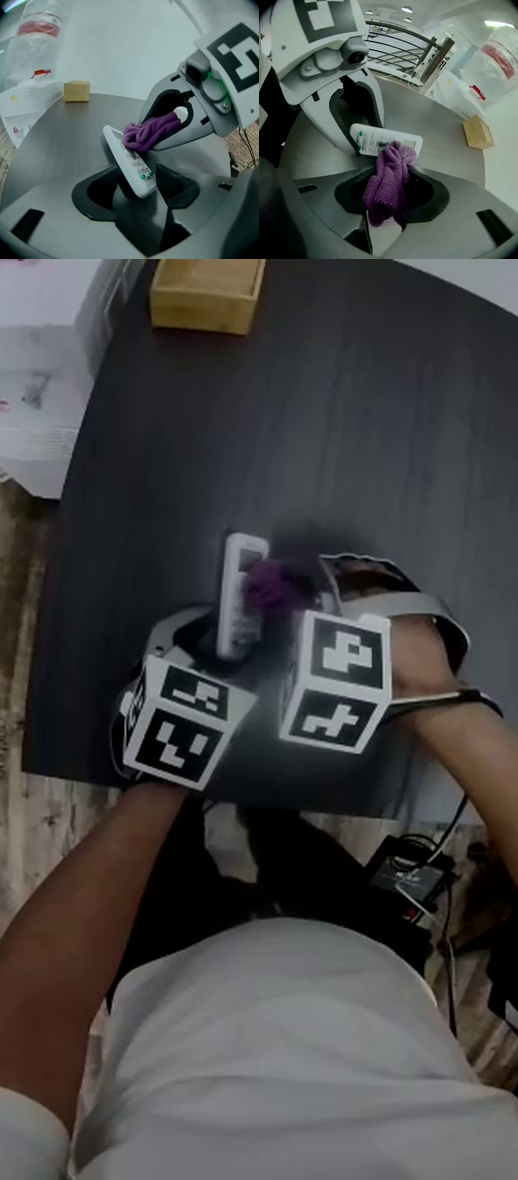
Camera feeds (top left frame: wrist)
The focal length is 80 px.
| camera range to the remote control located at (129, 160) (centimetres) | 9.7 |
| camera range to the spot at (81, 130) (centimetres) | 16.9 |
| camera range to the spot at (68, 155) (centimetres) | 10.9 |
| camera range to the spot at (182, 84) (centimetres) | 9.3 |
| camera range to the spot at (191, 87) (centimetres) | 8.6 |
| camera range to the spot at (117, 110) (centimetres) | 33.1 |
